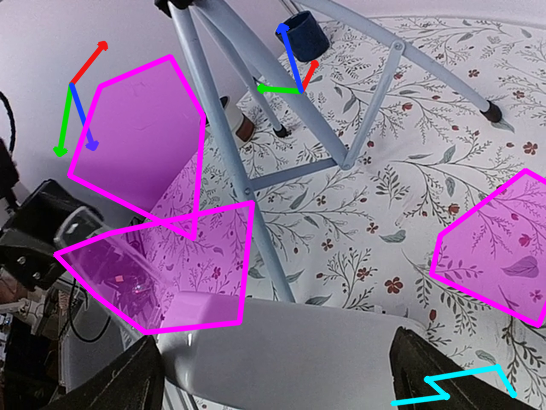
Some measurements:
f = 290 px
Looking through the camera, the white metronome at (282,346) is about 10.2 cm away.
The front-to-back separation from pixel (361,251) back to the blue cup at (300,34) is 22.2 cm.
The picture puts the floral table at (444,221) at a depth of 24.5 cm.
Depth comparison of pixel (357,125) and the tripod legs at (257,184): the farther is pixel (357,125).
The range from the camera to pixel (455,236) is 23.1 cm.
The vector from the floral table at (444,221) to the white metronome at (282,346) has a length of 21.7 cm.
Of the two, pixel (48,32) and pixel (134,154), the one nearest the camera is pixel (48,32).
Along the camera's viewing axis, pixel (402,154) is 31.3 cm out.
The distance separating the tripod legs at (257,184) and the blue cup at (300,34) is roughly 42.0 cm.
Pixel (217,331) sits 9.3 cm from the camera.
